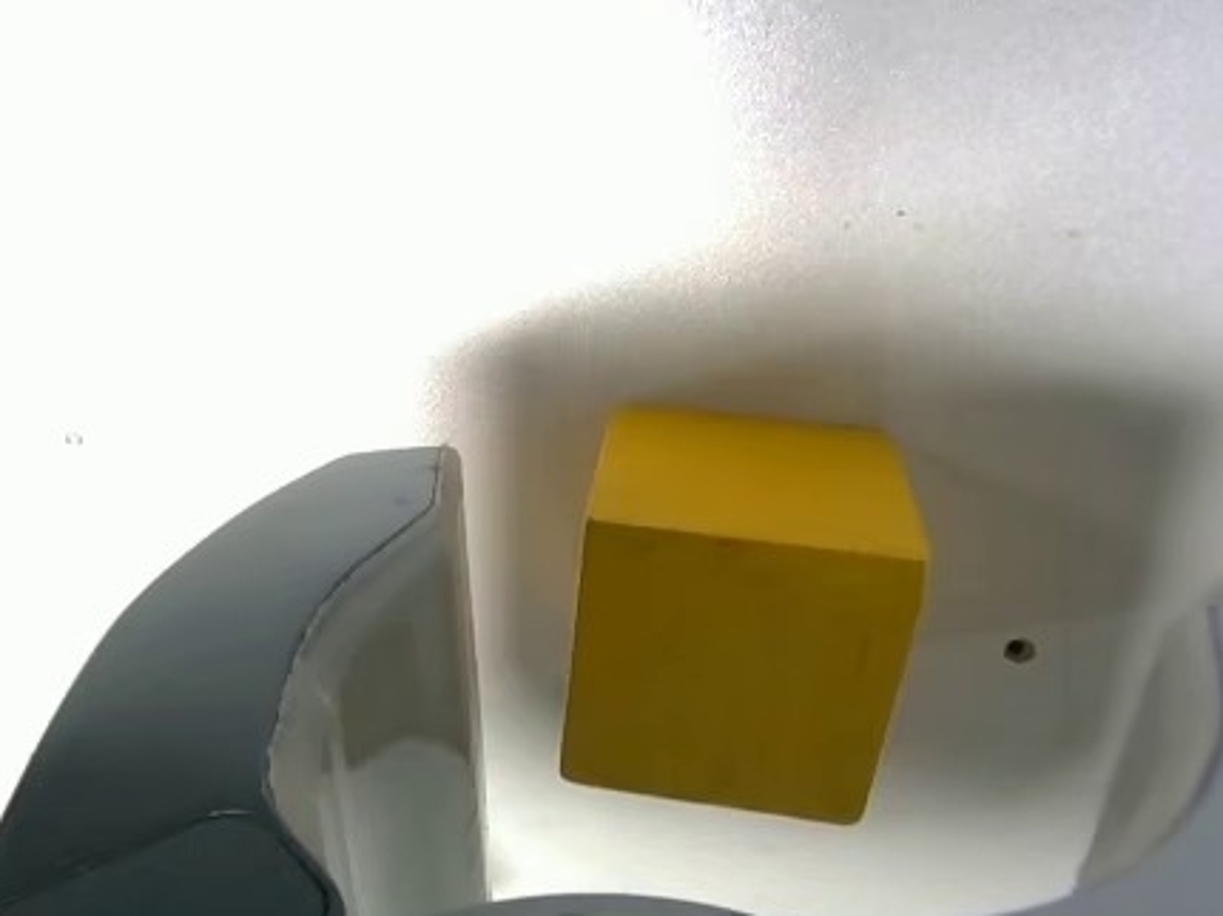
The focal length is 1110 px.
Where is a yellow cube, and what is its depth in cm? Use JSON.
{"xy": [752, 587], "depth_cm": 13.1}
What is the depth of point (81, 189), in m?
0.167
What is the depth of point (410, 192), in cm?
15.7
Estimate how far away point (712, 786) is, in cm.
14.4
